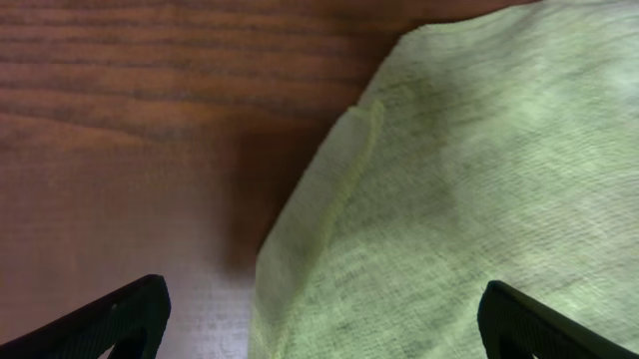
Is the spot at (207, 208) nearer the camera than the spot at (128, 330) is? Yes or no?
=> No
the camera and the spot at (81, 24) less than 10 cm apart? Yes or no?
=> No
What's the camera's distance to the spot at (404, 178)?
=> About 15.9 cm
From where this photo was taken, how far away is the spot at (524, 197)?
=> About 16.0 cm
How much distance lies between the spot at (207, 208) and the spot at (1, 218), point to point?
=> About 9.7 cm
How far back from the lens is the spot at (1, 218)?
=> About 15.2 cm
How much distance lies between the spot at (524, 197) and the spot at (371, 216), point to point?
=> About 7.7 cm
Can you tell how far the spot at (371, 216) is from the camera?
=> About 15.7 cm
